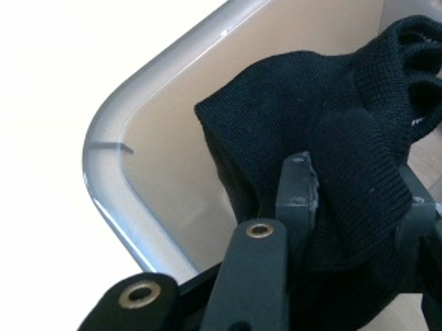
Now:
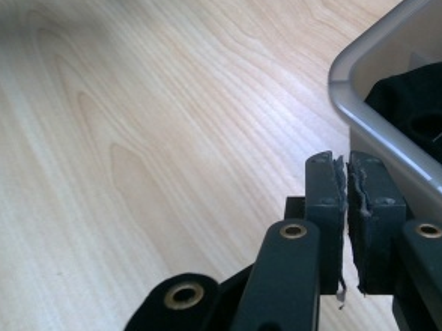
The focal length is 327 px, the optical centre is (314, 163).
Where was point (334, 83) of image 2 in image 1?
[96, 148]
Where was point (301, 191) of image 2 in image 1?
hidden
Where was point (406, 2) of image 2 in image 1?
[241, 0]
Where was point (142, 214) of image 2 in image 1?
out of view
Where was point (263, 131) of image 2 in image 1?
hidden
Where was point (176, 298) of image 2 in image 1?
on the gripper
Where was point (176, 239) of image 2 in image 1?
out of view
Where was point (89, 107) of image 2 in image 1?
out of view
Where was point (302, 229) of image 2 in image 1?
on the gripper
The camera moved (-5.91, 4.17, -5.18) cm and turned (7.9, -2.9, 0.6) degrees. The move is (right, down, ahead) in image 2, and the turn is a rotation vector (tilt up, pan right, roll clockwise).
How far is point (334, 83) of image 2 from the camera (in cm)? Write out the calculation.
Match in image 1: (96, 148)
Lens distortion: small
With the camera's turn undone = (96, 148) rotated by (-7.9, 2.9, -0.6) degrees = (119, 195)
Shift in x = 119 - 334 = -215 px
Pixels from centre = 119 - 314 = -195 px
Depth = (focal length * move right - pixels from centre * move ahead) / shift = (327 * (-5.91) - (-195) * (-5.18)) / (-215) = (-1932.57 - 1010.1) / (-215) = -2942.67 / (-215) = 13.7 cm
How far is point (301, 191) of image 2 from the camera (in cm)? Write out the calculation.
Match in image 1: hidden, so can't triangulate
Depth by eye ≈ 20.3 cm
